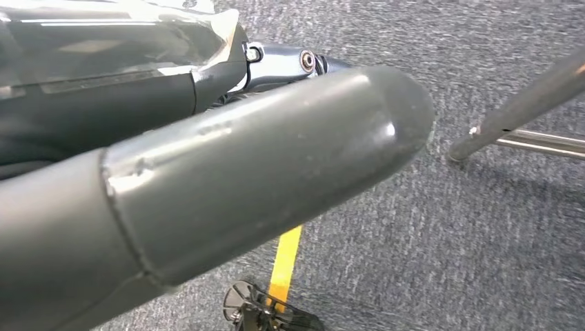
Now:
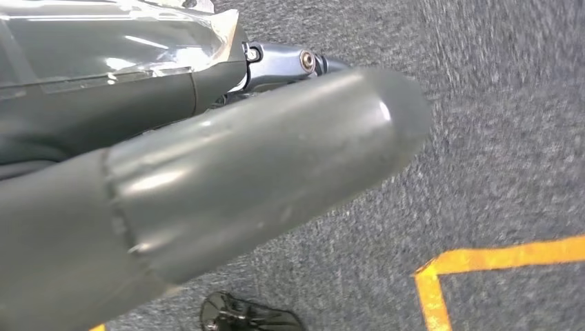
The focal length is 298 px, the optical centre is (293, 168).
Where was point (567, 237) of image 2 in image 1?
out of view
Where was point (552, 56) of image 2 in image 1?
out of view
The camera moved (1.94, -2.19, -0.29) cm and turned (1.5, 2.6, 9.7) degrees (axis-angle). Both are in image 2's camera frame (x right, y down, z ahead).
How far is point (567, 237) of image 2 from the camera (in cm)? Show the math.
In image 1: out of view, so can't triangulate
Estimated depth ≈ 43.8 cm
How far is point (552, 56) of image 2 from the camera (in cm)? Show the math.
In image 1: out of view, so can't triangulate
Estimated depth ≈ 48.0 cm
